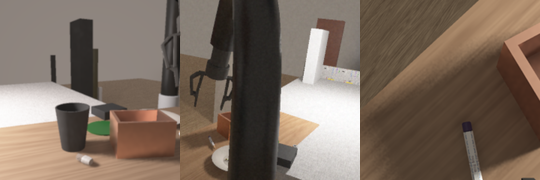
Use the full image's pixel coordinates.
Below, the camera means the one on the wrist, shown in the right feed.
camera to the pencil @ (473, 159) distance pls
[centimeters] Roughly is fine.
The pencil @ (473, 159) sits about 26 cm away.
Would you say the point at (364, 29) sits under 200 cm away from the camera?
yes
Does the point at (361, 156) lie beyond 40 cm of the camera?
no
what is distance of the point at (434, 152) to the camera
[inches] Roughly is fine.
Depth: 11 in.
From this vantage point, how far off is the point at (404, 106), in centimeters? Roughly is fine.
I'd say 28 cm.
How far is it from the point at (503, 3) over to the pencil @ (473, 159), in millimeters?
Somewhere around 152 mm.
